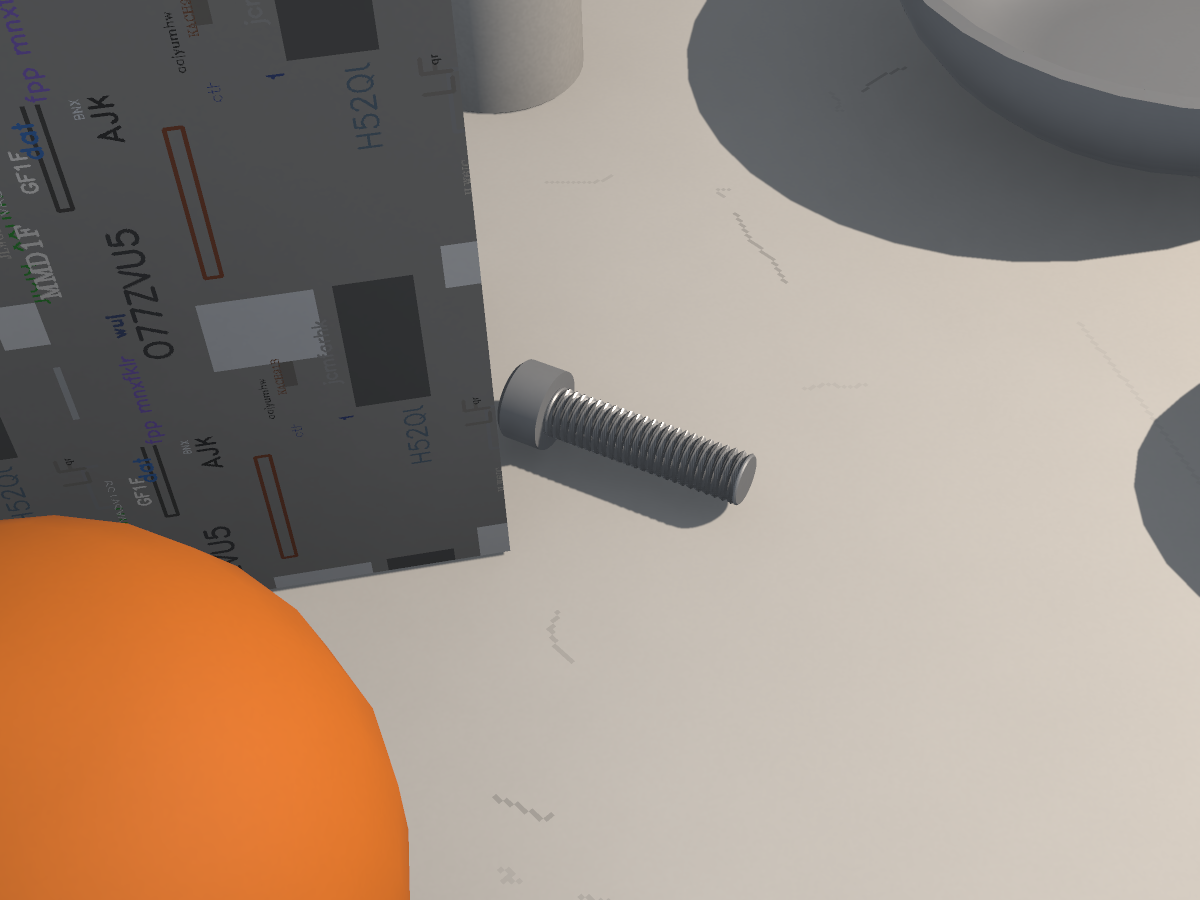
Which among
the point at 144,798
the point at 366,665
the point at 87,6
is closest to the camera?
the point at 144,798

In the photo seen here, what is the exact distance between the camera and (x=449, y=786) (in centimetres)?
20.3

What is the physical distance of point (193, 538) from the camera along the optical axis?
0.701 ft

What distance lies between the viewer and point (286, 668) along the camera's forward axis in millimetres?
149

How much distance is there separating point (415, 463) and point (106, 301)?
4.7 centimetres

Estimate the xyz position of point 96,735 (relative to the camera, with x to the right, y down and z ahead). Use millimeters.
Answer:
(-42, 24, 132)

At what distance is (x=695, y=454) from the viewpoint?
22.8 cm

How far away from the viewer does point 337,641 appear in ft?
0.719

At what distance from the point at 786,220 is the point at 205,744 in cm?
16.8

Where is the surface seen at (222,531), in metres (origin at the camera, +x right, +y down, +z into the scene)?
(-0.050, 0.011, 0.214)

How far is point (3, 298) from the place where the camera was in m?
0.179

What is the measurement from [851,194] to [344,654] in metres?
0.124

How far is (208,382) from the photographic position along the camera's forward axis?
194 mm

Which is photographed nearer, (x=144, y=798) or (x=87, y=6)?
(x=144, y=798)

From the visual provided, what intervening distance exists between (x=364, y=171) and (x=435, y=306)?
2.2cm

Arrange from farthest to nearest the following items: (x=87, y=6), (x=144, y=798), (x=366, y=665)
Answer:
(x=366, y=665) > (x=87, y=6) > (x=144, y=798)

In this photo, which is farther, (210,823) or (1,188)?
(1,188)

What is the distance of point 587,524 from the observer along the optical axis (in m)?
0.232

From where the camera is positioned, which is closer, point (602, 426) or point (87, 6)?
point (87, 6)

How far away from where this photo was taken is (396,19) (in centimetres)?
16.2

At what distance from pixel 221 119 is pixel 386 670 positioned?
81 mm

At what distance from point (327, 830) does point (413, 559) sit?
0.085 metres

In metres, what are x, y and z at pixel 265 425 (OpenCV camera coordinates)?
(-0.042, -0.003, 0.201)
